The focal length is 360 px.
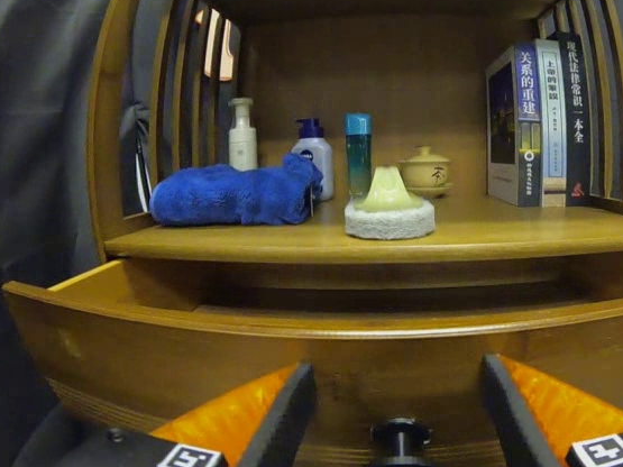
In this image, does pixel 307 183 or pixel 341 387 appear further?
pixel 307 183

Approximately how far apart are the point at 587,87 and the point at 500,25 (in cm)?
25.9

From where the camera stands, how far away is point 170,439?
8.8 centimetres

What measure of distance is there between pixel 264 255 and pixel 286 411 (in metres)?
0.180

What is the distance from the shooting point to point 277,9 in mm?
519

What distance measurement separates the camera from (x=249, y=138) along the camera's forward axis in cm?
55.1

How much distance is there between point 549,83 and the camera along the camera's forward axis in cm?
34.7

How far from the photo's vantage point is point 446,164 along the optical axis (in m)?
0.493

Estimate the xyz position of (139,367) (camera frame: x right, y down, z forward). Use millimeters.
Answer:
(-103, 87, 176)

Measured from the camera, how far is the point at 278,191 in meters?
0.362

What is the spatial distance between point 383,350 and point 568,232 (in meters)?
0.226

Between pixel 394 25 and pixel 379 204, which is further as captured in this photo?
pixel 394 25

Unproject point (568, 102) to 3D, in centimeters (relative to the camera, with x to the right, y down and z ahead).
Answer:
(31.9, -19.3, 34.6)

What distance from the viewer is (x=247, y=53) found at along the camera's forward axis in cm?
60.1

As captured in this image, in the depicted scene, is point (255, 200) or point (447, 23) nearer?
point (255, 200)

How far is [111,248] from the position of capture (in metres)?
0.314

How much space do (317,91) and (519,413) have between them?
61.3cm

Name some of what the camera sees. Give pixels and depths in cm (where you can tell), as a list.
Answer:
- teal tube (358,154): 52.0 cm
- folded blue towel (235,195): 36.1 cm
- countertop (521,232): 26.8 cm
- small lidded pot (425,171): 49.2 cm
- blue-capped bottle (313,152)
- white bottle (243,135): 54.7 cm
